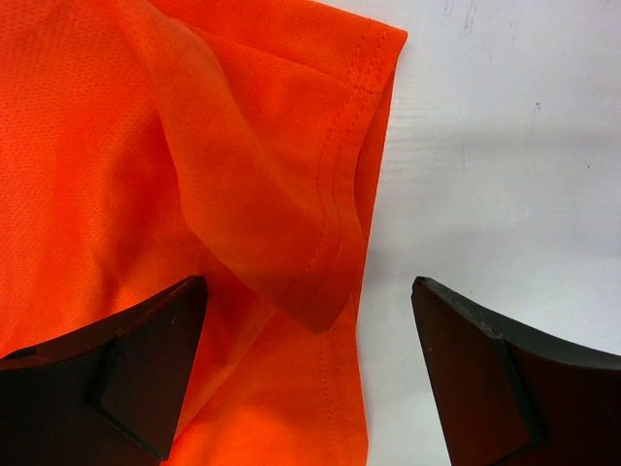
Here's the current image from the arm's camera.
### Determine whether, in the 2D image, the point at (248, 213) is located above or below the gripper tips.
In the 2D image, the point at (248, 213) is above the gripper tips.

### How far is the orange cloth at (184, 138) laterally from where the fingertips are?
3.2 cm to the left, more or less.

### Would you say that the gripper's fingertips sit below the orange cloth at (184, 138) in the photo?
Yes.

